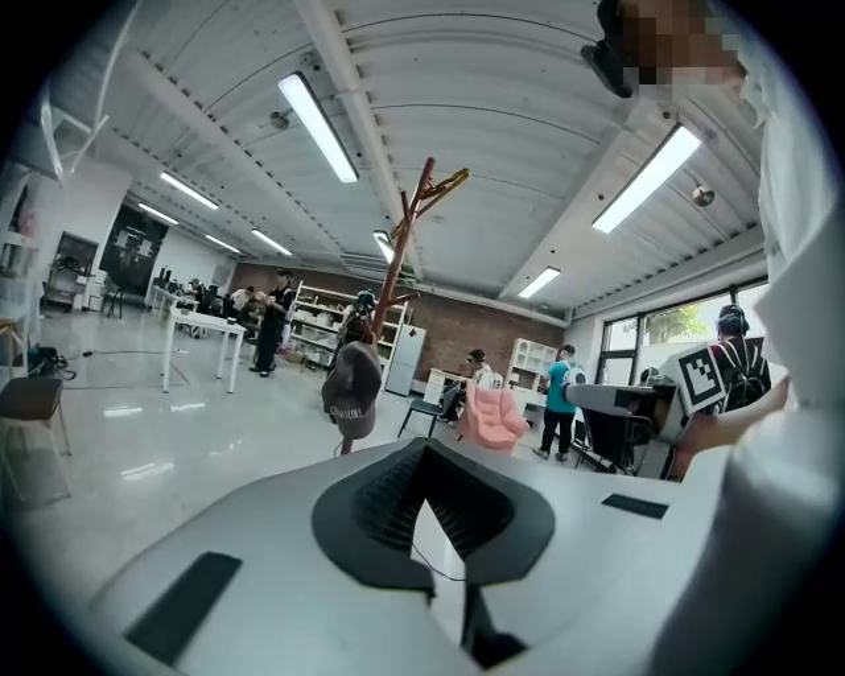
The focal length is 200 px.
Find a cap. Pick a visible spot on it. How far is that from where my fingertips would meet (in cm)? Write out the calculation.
Where the fingertips would meet: pixel (436, 430), depth ≈ 11.0 cm
Cap: pixel (351, 390), depth ≈ 46.4 cm
Ahead = object depth - fingertip depth = 46.4 - 11.0 = 35.4 cm
Right of the fingertips ≈ -18.2 cm
Down from the fingertips ≈ 7.2 cm
Total distance = √(ahead² + right² + down²) = √(35.4² + (-18.2)² + 7.2²) = 40.5 cm
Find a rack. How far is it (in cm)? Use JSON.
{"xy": [403, 251], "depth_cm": 56.8}
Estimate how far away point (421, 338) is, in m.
4.23
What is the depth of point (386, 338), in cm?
453.1
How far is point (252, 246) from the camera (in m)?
4.41
